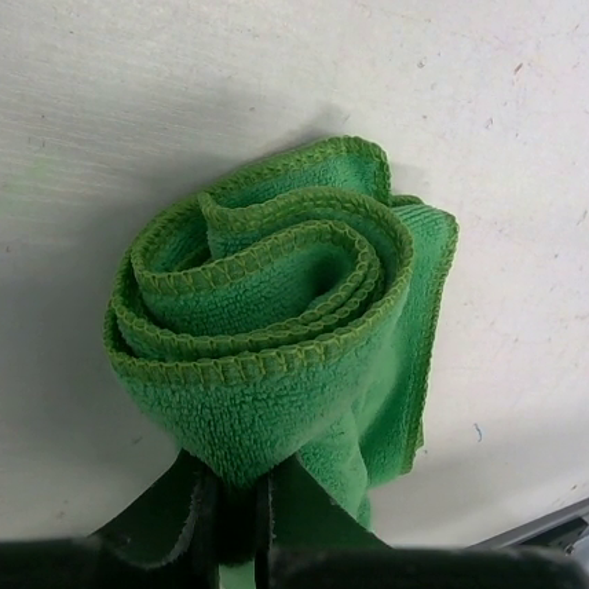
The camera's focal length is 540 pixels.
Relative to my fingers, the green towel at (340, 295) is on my right.
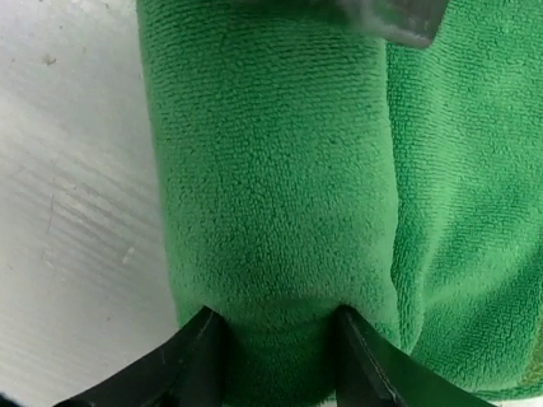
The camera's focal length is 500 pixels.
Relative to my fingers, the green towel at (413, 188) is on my right.
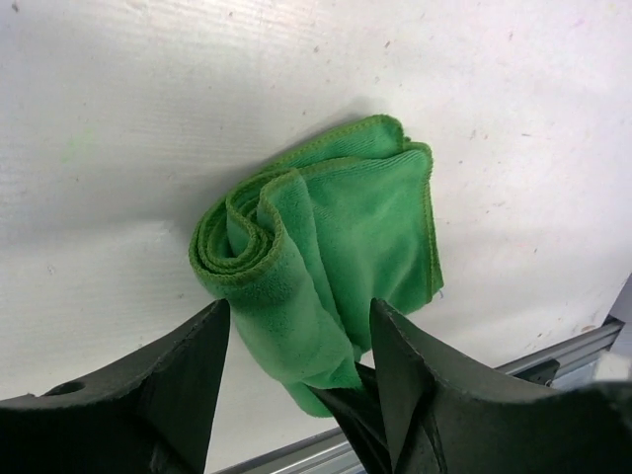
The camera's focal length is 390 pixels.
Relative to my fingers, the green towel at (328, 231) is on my right.
